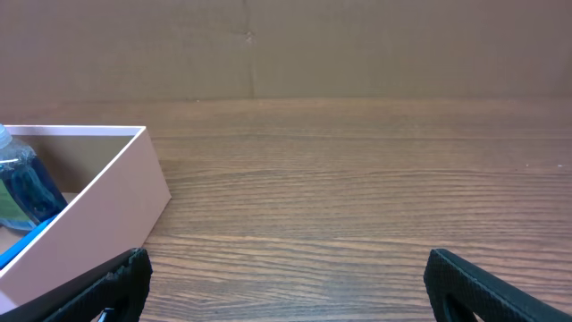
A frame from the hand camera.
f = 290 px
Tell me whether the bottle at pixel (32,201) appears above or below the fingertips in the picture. The bottle at pixel (32,201) appears above the fingertips in the picture.
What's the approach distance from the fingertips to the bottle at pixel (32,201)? Around 17.7 centimeters to go.
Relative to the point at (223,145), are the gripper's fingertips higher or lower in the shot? The gripper's fingertips are lower in the shot.
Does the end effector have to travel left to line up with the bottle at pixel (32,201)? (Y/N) Y.
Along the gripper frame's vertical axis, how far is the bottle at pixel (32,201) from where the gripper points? Shift 9.0 centimeters down.
